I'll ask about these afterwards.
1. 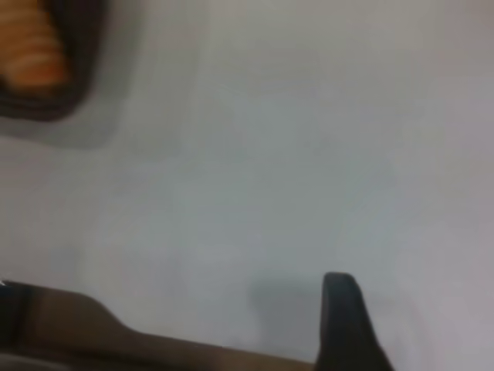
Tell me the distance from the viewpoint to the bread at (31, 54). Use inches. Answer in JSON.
{"result_in": 16.7}
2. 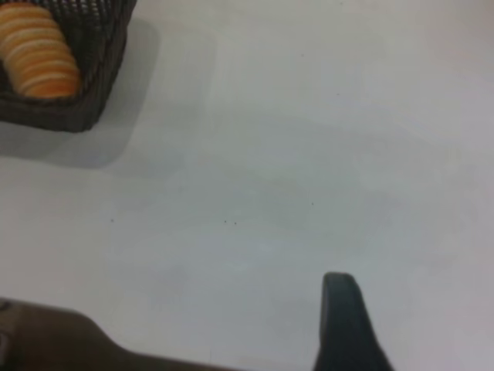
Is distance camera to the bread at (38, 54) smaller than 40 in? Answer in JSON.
{"result": true}
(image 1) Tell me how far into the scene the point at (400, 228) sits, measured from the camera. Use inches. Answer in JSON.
{"result_in": 18.6}
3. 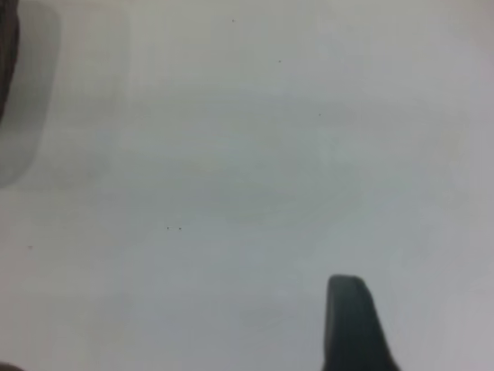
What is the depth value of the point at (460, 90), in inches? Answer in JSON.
{"result_in": 20.8}
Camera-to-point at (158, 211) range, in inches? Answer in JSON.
{"result_in": 17.9}
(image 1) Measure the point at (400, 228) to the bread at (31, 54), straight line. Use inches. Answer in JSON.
{"result_in": 15.2}
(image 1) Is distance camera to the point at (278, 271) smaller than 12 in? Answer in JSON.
{"result": false}
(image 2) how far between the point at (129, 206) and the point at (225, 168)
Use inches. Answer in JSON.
{"result_in": 4.1}
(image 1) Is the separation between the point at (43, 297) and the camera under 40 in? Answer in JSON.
{"result": true}
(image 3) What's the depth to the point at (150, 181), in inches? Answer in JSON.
{"result_in": 18.3}
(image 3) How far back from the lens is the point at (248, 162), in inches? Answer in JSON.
{"result_in": 18.9}
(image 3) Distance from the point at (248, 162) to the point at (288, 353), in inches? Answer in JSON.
{"result_in": 6.4}
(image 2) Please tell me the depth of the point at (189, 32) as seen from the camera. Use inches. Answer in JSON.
{"result_in": 21.9}
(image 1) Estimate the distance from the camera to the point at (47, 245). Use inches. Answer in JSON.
{"result_in": 17.9}
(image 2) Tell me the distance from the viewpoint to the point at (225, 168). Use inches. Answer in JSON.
{"result_in": 18.9}
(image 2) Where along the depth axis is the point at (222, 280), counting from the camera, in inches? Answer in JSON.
{"result_in": 16.9}
